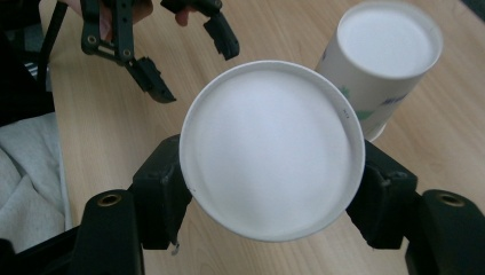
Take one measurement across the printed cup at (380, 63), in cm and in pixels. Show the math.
Physical size: about 5.8 cm
Endpoints: (336, 29), (412, 88)
Size in the image = sqrt((412 - 336)^2 + (88 - 29)^2) = 96 px
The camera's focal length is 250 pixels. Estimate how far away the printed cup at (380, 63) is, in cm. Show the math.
Distance from the camera = focal length * physical size / size in the image = 250 * 5.8 / 96 = 15.1 cm
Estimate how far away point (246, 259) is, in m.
0.263
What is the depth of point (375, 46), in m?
0.148
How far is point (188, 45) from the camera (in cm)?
37.0
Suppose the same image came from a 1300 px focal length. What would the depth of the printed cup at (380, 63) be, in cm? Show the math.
Distance from the camera = focal length * physical size / size in the image = 1300 * 5.8 / 96 = 78.5 cm
